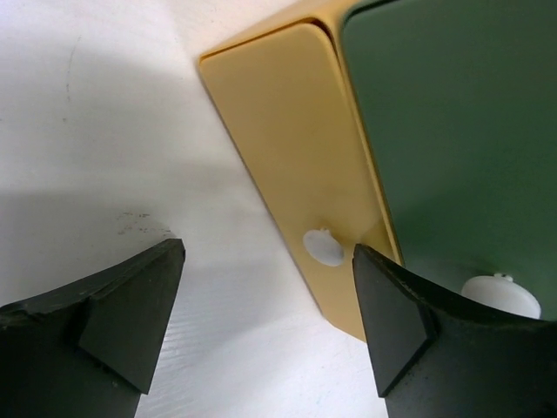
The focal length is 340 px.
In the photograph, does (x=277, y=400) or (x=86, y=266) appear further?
(x=277, y=400)

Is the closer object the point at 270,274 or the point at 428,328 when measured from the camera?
the point at 428,328

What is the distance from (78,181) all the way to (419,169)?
11.6cm

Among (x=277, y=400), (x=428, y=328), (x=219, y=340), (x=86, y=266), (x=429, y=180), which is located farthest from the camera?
(x=277, y=400)

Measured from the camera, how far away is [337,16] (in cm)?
9.1

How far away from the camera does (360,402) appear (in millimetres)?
297

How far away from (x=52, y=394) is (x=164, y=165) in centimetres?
9.4

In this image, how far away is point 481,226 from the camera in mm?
97

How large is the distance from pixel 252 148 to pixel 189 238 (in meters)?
0.05

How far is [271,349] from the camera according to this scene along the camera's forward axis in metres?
0.21

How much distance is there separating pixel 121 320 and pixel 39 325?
0.04 m

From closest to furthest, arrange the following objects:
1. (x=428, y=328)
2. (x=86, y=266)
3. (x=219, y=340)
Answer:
(x=428, y=328), (x=86, y=266), (x=219, y=340)

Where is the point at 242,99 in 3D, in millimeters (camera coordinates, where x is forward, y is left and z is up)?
(135, 14, 44)

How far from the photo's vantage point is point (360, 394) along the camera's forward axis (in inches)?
11.60

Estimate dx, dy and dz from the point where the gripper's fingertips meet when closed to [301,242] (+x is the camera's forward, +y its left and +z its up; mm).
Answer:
(30, -18, 1)

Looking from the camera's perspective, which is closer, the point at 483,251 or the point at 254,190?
the point at 483,251

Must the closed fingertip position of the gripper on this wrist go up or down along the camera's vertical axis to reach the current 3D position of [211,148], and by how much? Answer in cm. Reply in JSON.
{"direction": "up", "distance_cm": 4.6}

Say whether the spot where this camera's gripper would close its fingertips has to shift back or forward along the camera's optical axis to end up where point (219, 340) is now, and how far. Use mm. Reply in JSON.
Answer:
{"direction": "forward", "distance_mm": 29}

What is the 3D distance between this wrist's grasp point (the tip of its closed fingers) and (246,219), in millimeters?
35

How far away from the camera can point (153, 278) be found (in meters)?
0.12

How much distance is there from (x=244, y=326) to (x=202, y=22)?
6.00 inches

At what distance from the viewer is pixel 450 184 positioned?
0.313 ft

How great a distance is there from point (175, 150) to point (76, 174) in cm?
4.0

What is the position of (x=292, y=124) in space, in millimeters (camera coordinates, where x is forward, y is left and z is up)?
(124, -5, 32)

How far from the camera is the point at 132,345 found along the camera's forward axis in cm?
10.5

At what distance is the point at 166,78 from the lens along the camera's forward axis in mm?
140

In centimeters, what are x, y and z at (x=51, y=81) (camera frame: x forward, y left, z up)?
(11.3, 7.6, 4.4)
